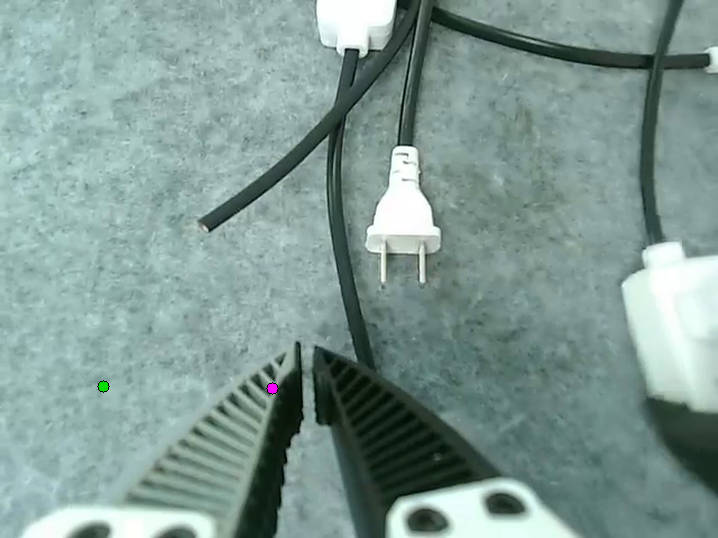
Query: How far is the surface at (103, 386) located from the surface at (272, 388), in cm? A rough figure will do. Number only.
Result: 8
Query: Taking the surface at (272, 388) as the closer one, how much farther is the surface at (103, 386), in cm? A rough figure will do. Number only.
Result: 5
